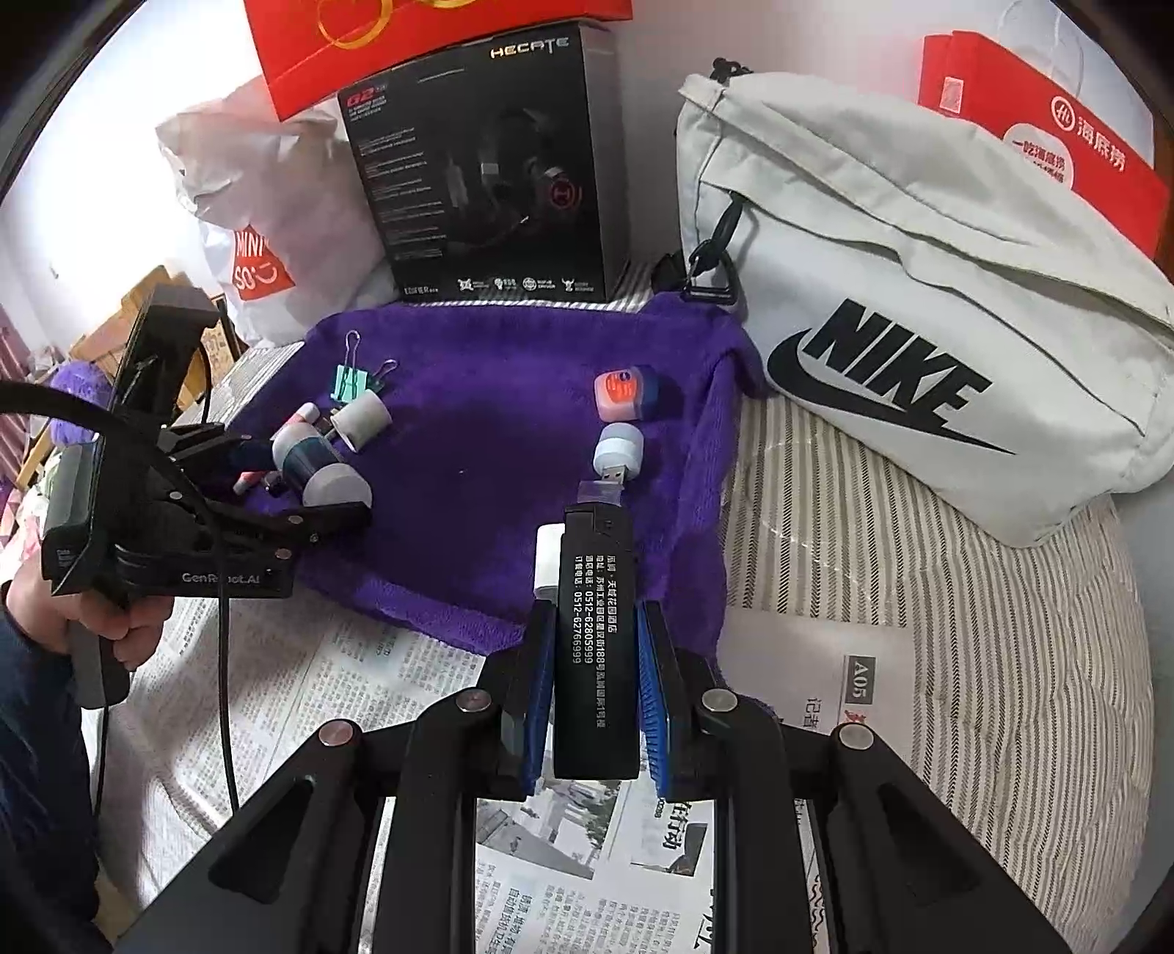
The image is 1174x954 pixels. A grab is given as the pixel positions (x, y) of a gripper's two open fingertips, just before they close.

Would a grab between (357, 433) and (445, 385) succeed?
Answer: No

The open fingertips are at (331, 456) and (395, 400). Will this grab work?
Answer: Yes

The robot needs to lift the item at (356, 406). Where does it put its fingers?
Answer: [[326, 458], [411, 402]]

